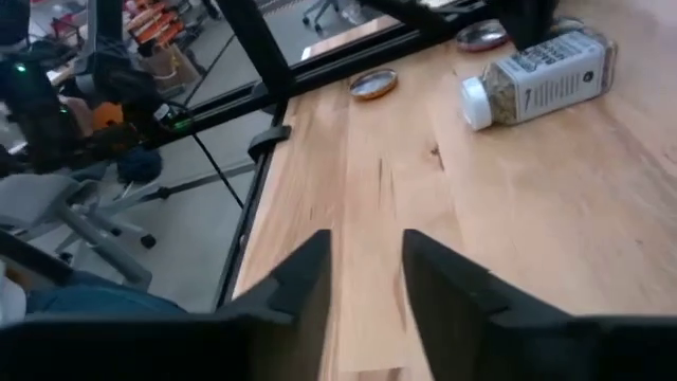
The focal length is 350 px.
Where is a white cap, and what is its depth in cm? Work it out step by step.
Location: (476, 105)
Edge pixels: (467, 80), (483, 127)
Size in pixels = √((483 - 467)² + (127 - 80)²) = 50 px
Actual size ≈ 4.2 cm
Distance from the camera = focal length · actual size / size in pixels = 350 · 4.2 / 50 = 29.4 cm
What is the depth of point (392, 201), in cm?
28.2
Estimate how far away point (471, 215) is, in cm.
24.3
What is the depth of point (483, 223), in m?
0.235
